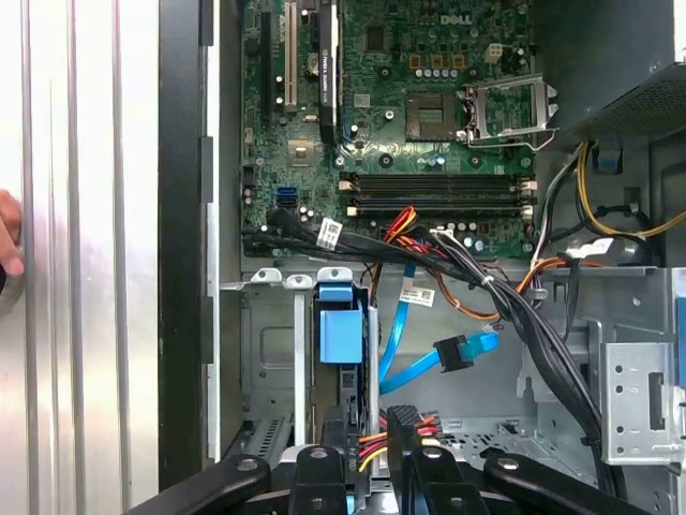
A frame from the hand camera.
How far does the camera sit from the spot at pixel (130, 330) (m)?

~0.37 meters.

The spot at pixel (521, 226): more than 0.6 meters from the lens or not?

Nope.

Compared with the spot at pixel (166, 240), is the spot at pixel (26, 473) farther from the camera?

Yep.

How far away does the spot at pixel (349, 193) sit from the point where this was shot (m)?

~0.35 meters.

